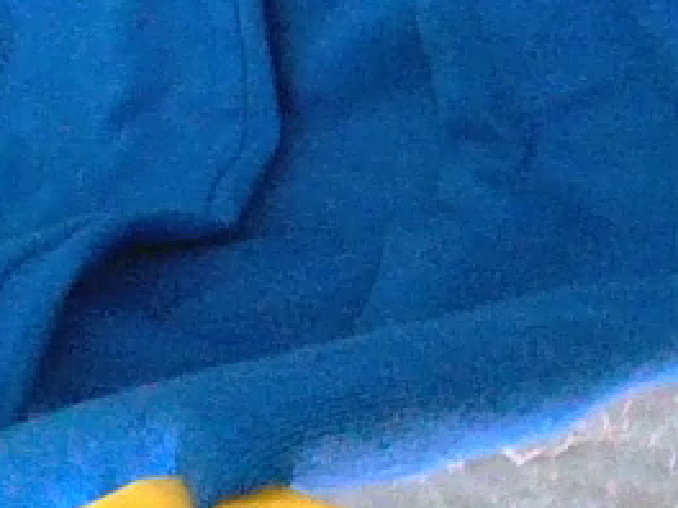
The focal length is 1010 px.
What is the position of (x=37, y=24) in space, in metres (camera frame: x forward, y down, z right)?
(0.271, -0.065, -0.085)

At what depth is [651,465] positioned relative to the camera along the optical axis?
0.843 ft

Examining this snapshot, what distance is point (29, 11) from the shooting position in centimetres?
27.2

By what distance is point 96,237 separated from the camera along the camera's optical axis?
8.92 inches

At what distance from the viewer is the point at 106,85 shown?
26.1 cm

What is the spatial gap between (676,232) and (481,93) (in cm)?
4.9

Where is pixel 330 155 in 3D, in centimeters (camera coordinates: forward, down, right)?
(24.6, -2.4, -0.3)

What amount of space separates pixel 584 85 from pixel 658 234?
0.109 ft

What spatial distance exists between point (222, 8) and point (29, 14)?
67mm

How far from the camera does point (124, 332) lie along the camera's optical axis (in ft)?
0.76

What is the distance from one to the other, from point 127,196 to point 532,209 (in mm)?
102

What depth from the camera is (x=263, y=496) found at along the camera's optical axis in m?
0.09

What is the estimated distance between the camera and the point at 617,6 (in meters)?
0.20

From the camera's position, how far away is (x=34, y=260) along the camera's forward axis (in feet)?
0.70

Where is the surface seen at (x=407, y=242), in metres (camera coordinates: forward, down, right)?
(0.231, -0.003, 0.015)

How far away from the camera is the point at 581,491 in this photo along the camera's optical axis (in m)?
0.27
